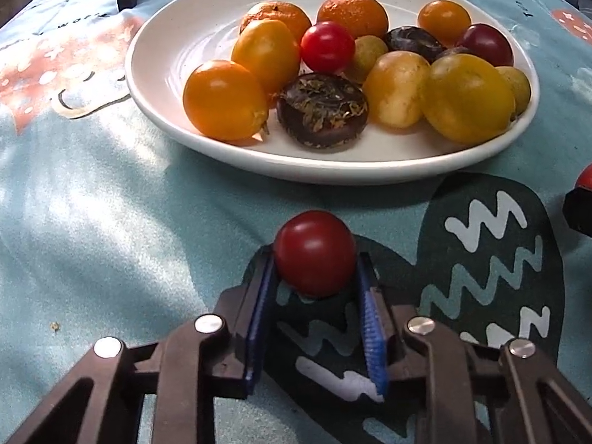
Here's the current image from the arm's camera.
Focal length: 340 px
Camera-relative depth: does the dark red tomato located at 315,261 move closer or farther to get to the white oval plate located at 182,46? farther
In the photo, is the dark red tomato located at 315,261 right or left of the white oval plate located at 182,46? right
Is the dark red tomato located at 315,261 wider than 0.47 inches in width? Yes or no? Yes
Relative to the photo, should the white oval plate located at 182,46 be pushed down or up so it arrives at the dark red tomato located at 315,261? down
